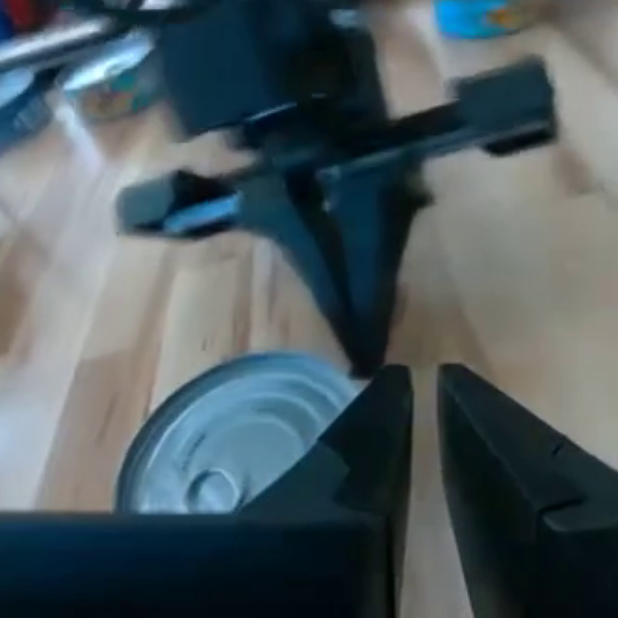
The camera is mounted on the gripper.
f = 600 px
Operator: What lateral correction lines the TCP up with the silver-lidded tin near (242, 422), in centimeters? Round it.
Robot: 6 centimeters left
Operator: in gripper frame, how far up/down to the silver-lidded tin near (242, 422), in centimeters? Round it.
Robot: 6 centimeters down
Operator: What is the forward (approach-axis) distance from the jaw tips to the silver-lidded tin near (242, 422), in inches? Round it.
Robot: Approximately 3 inches
